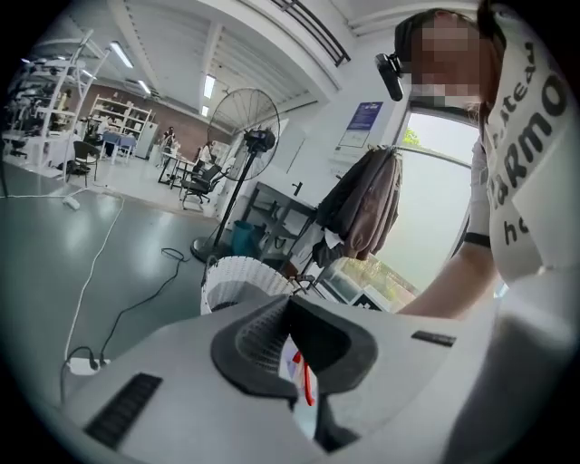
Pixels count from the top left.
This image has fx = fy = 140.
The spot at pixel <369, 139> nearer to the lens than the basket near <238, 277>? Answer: No
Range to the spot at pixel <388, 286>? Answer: About 102.4 cm
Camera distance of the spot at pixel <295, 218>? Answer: About 147.6 cm
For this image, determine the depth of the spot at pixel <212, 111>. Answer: About 350.5 cm
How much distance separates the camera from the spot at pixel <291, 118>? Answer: About 222.5 cm
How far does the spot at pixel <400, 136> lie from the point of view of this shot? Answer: About 106.9 cm
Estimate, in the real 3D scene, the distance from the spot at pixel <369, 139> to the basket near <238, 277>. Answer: About 155.9 cm
